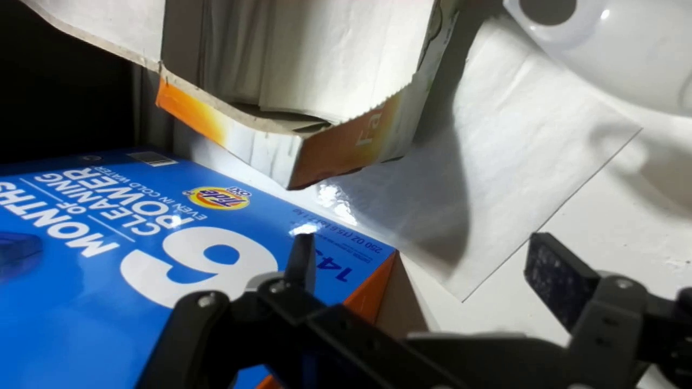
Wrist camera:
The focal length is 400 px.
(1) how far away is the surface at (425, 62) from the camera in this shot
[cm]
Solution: Maybe 25.0 cm.
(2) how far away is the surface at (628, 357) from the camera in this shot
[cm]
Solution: Maybe 8.1 cm.
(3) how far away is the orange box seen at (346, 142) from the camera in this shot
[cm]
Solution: Maybe 20.8 cm.
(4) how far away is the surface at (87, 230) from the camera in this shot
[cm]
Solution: Maybe 24.7 cm.
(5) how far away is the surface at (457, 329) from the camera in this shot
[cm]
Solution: Maybe 31.5 cm.
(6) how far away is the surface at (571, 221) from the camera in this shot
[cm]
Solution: Maybe 25.6 cm.
